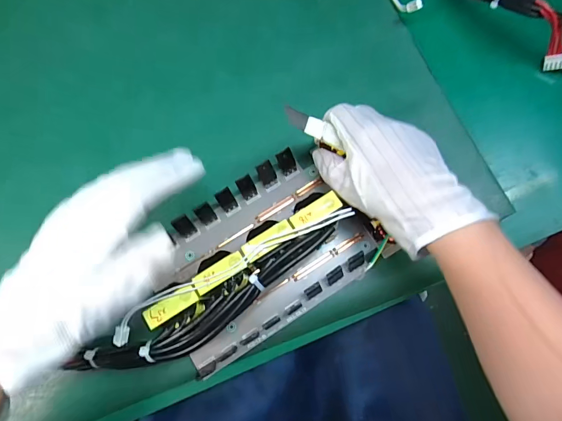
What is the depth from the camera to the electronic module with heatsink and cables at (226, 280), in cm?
31.6
